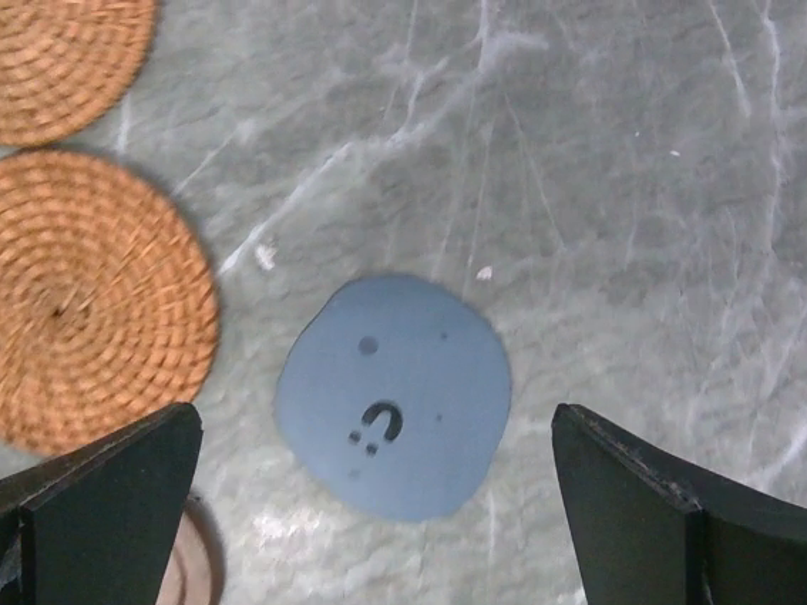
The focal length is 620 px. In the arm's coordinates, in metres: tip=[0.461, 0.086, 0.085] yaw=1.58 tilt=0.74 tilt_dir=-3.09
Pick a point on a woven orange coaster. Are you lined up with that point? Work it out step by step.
Woven orange coaster: pixel (66, 306)
Going straight down, the gripper lands at: (391, 365)
Offset right in the picture ≈ -0.114 m
Offset up in the picture ≈ 0.022 m
Picture right, in the arm's axes = (cos(yaw), sin(yaw)) = (cos(1.58), sin(1.58)) = (-0.009, 1.000)
Picture up, in the arm's axes = (-sin(yaw), cos(yaw)) = (-1.000, -0.009)
Move = offset right * picture right + offset up * picture up = -0.114 * (-0.009, 1.000) + 0.022 * (-1.000, -0.009) = (-0.021, -0.114) m
New position = tip + move = (0.461, 0.086) + (-0.021, -0.114) = (0.440, -0.028) m
Length of the move = sqrt((-0.021)^2 + (-0.114)^2) = 0.116 m
Lined up (within 0.02 m)? 0.116 >= 0.02, so no
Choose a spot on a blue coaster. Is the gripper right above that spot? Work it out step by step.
Blue coaster: pixel (393, 383)
Going straight down, the gripper lands at: (391, 365)
Offset right in the picture ≈ 0.000 m
Offset up in the picture ≈ -0.006 m
Picture right, in the arm's axes = (cos(yaw), sin(yaw)) = (cos(1.58), sin(1.58)) = (-0.009, 1.000)
Picture up, in the arm's axes = (-sin(yaw), cos(yaw)) = (-1.000, -0.009)
Move = offset right * picture right + offset up * picture up = 0.000 * (-0.009, 1.000) + (-0.006) * (-1.000, -0.009) = (0.006, 0.000) m
New position = tip + move = (0.461, 0.086) + (0.006, 0.000) = (0.467, 0.086) m
Length of the move = sqrt(0.006^2 + 0.000^2) = 0.006 m
Lined up (within 0.02 m)? 0.006 < 0.02, so yes
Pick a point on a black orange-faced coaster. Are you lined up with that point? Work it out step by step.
Black orange-faced coaster: pixel (188, 597)
Going straight down, the gripper lands at: (391, 365)
Offset right in the picture ≈ -0.076 m
Offset up in the picture ≈ -0.086 m
Picture right, in the arm's axes = (cos(yaw), sin(yaw)) = (cos(1.58), sin(1.58)) = (-0.009, 1.000)
Picture up, in the arm's axes = (-sin(yaw), cos(yaw)) = (-1.000, -0.009)
Move = offset right * picture right + offset up * picture up = -0.076 * (-0.009, 1.000) + (-0.086) * (-1.000, -0.009) = (0.087, -0.075) m
New position = tip + move = (0.461, 0.086) + (0.087, -0.075) = (0.548, 0.011) m
Length of the move = sqrt(0.087^2 + (-0.075)^2) = 0.115 m
Lined up (within 0.02 m)? 0.115 >= 0.02, so no
